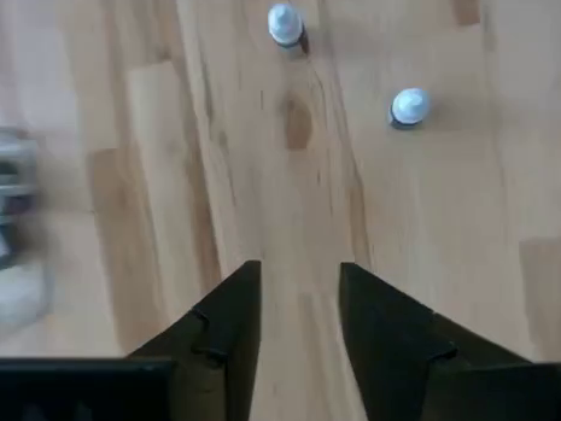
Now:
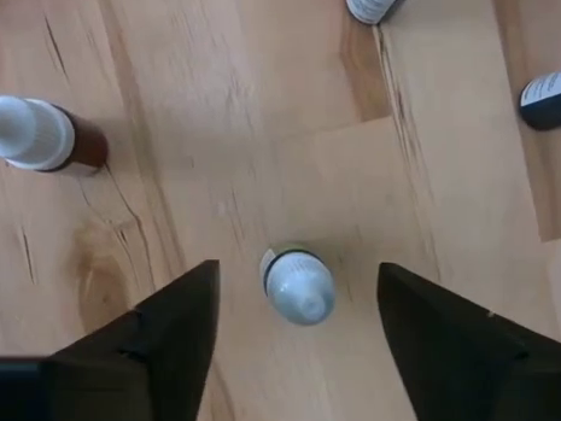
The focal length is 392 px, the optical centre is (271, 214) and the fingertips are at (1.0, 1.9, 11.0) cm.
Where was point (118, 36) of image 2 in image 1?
out of view
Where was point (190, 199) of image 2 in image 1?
[351, 72]
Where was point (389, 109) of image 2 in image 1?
[478, 17]
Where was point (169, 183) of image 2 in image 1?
[340, 63]
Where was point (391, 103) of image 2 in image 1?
[480, 13]
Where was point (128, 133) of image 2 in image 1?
[319, 34]
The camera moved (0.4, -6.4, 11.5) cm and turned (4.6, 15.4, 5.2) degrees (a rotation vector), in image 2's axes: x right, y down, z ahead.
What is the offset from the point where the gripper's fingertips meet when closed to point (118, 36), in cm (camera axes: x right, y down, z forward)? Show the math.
In image 1: out of view, so can't triangulate
Depth by eye ≈ 13.2 cm
Right of the camera = (x - centre x) · depth / focal length = (118 - 271) · 13.2 / 392 = -5.2 cm
Down from the camera = (y - centre y) · depth / focal length = (36 - 214) · 13.2 / 392 = -6.0 cm
From the fingertips = (right, down, depth) - fingertips = (-5.2, -6.0, 13.2) - (1.0, 1.9, 11.0) = (-6.2, -7.9, 2.2) cm
Would closing now pinch that exact spot? no
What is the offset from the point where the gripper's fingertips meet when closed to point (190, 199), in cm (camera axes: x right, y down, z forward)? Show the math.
In image 1: (351, 72)
Lens distortion: small
With the camera's turn undone = (351, 72) rotated by (-4.6, -15.4, -5.2) degrees = (233, 107)
Shift in y = 107 - 199 = -92 px
Pixels from centre = 107 - 214 = -107 px
Depth = (focal length · move down - pixels from centre · move ahead) / shift = (392 · (-6.4) - (-107) · 11.5) / (-92) = (-2508.8 - (-1230.5)) / (-92) = -1278.3 / (-92) = 13.9 cm
Right of the camera = (x - centre x) · depth / focal length = (190 - 271) · 13.9 / 392 = -2.9 cm
Down from the camera = (y - centre y) · depth / focal length = (199 - 214) · 13.9 / 392 = -0.5 cm
From the fingertips = (right, down, depth) - fingertips = (-2.9, -0.5, 13.9) - (1.0, 1.9, 11.0) = (-3.9, -2.4, 2.9) cm
Would closing now pinch that exact spot? no
